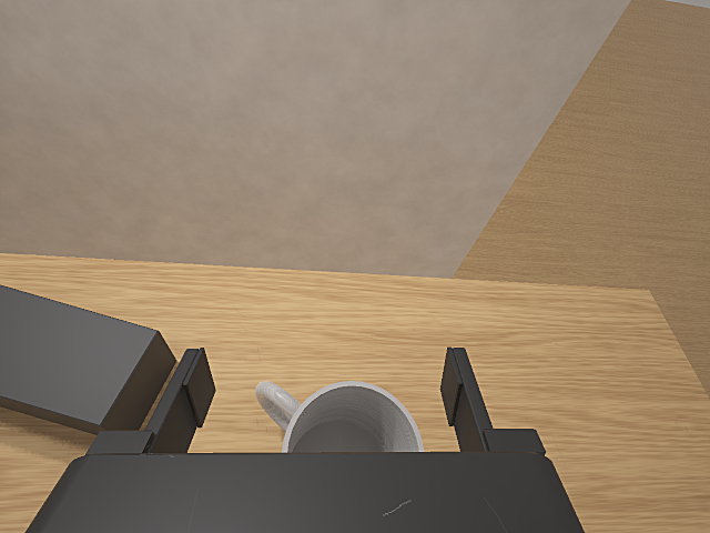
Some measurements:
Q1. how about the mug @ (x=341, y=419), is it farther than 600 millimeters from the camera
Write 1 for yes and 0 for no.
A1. 0

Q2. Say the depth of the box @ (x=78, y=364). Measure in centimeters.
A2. About 25 centimeters.

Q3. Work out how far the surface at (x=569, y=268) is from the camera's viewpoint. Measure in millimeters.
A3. Around 1620 millimeters.

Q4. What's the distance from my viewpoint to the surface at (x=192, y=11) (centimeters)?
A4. 49 centimeters.

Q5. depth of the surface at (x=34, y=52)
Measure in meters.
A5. I'd say 0.53 meters.

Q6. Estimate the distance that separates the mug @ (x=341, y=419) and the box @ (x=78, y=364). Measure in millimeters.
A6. Straight line: 183 millimeters.

